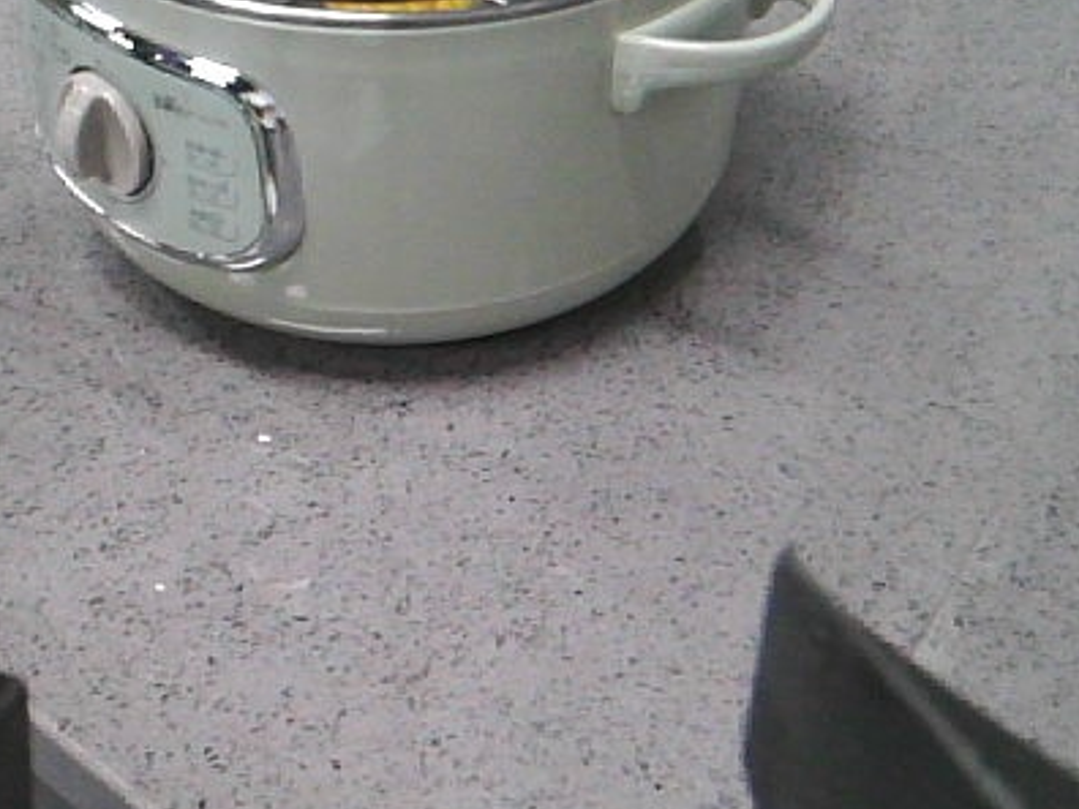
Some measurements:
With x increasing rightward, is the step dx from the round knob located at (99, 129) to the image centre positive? yes
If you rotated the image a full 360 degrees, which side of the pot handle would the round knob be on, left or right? left
